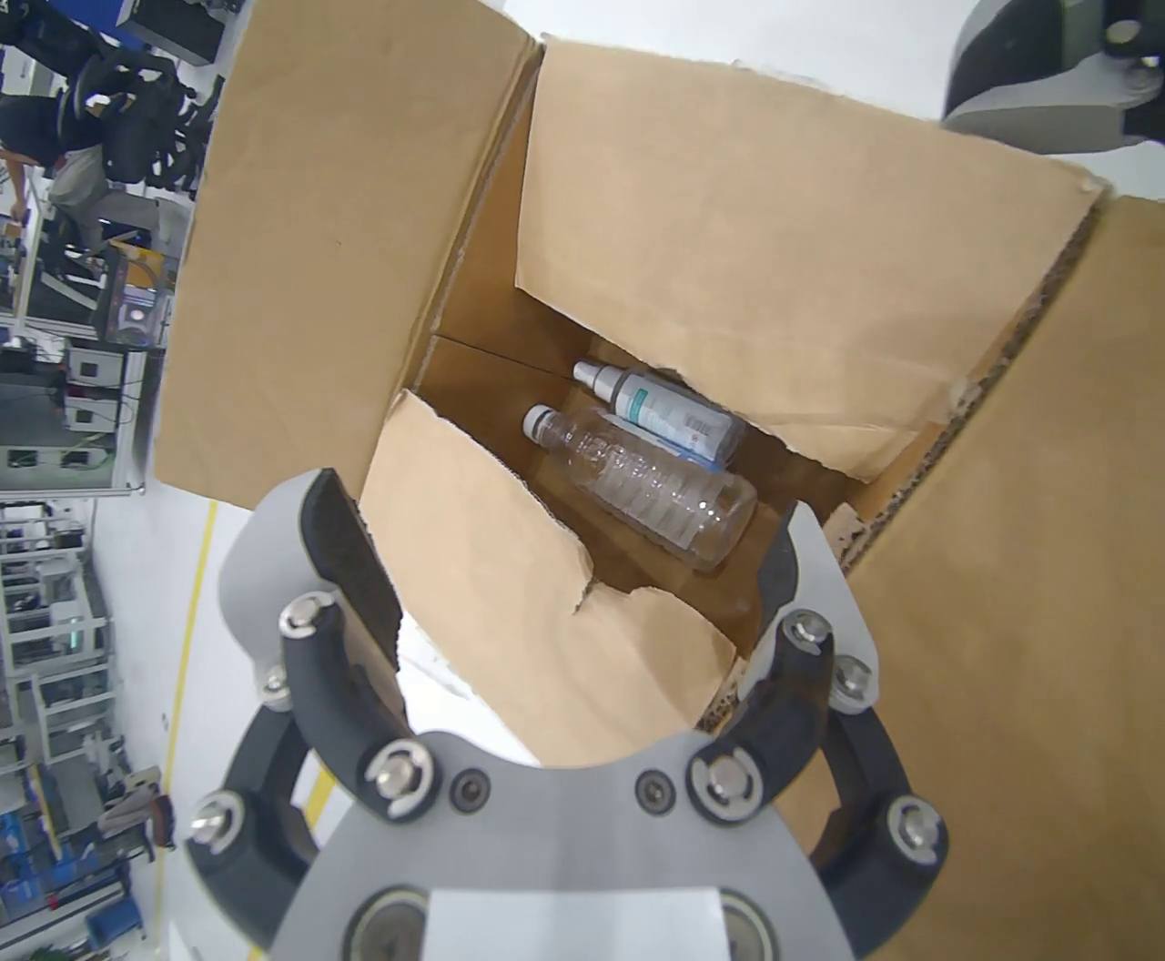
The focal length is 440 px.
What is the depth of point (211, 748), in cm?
228.8
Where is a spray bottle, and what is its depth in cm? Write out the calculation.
Pixel: (664, 416)
Edges: (642, 431), (668, 381)
Span in pixels = sqrt((668 - 642)^2 + (431 - 381)^2) = 56 px
True span: about 4.0 cm
Distance = focal length * true span / span in pixels = 440 * 4.0 / 56 = 31.4 cm
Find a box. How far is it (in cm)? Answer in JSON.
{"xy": [729, 227], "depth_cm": 18.0}
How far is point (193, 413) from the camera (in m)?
0.243
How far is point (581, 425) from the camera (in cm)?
33.0
